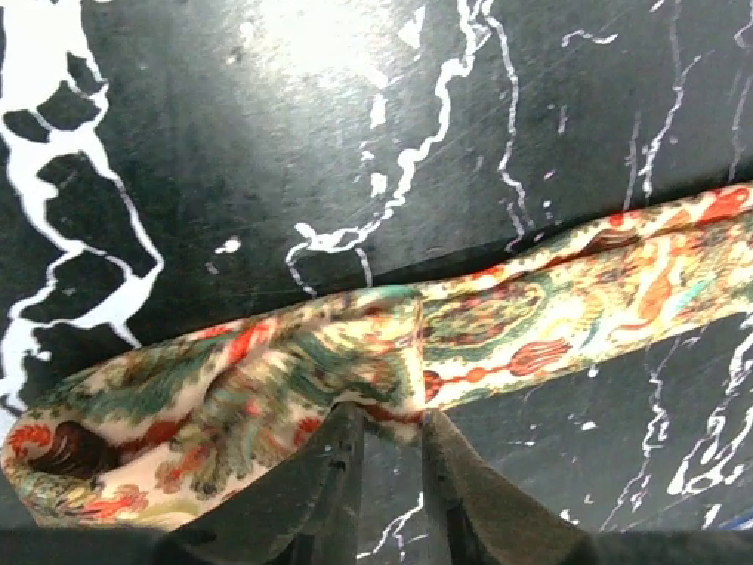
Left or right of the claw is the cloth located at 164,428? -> Left
